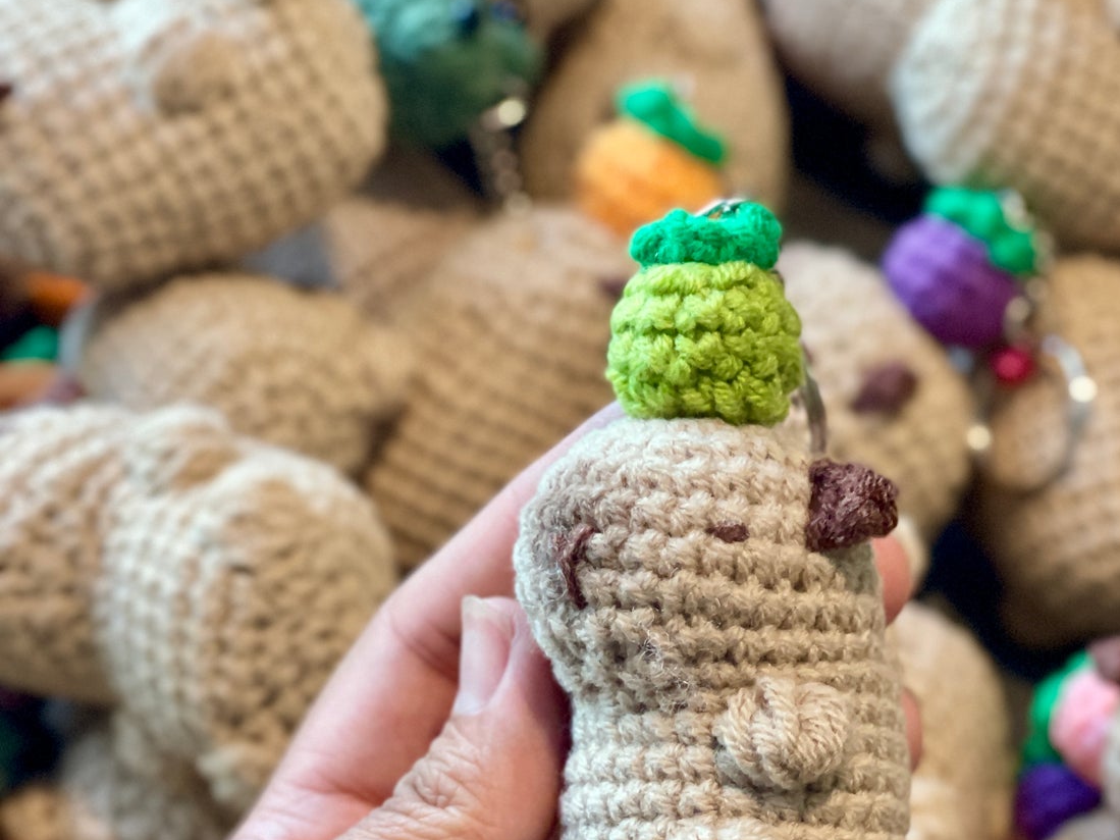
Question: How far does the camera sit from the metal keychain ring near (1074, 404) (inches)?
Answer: 16.9 in

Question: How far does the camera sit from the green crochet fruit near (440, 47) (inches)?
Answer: 16.7 in

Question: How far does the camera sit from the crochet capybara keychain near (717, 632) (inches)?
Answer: 11.3 in

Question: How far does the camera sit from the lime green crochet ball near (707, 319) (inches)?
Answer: 11.3 in

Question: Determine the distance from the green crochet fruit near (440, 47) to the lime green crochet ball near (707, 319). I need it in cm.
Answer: 15.9 cm

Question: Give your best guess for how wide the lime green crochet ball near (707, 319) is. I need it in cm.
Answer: 2.5 cm

